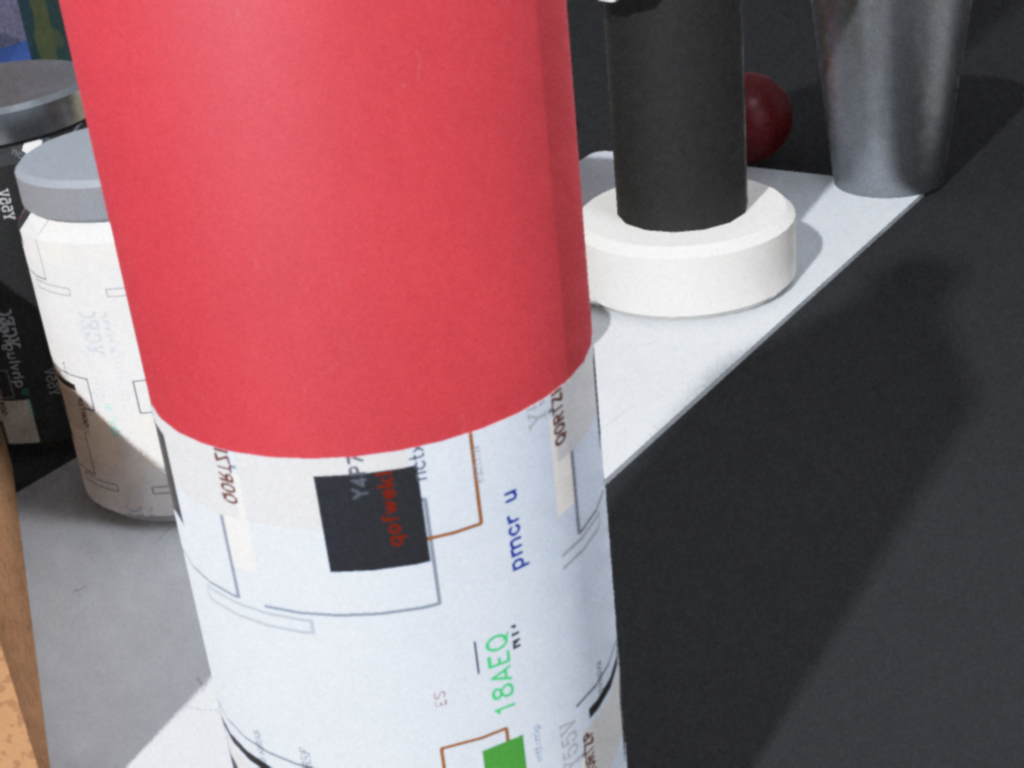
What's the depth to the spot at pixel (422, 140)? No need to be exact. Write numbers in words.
nine inches
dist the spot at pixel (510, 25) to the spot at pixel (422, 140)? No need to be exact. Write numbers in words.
one inch
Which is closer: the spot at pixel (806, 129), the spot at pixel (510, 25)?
the spot at pixel (510, 25)
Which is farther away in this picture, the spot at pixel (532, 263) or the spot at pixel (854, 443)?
the spot at pixel (854, 443)
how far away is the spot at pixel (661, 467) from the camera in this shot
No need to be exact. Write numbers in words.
twenty-two inches
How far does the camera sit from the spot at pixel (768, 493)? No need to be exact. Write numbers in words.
twenty-one inches
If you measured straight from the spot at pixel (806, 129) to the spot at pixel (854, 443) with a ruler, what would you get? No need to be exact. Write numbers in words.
fifteen inches
